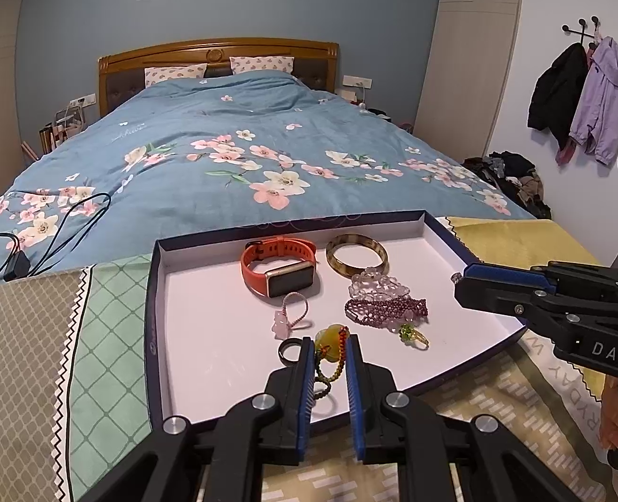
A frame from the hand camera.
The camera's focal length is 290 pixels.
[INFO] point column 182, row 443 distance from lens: 6 centimetres
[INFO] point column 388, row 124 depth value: 125 centimetres
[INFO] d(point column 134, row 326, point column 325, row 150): 81 centimetres
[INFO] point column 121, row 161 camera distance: 68 centimetres
